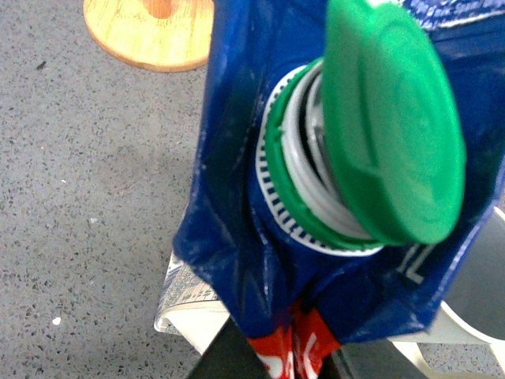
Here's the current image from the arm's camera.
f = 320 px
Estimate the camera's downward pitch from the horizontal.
57°
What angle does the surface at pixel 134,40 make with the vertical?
88°
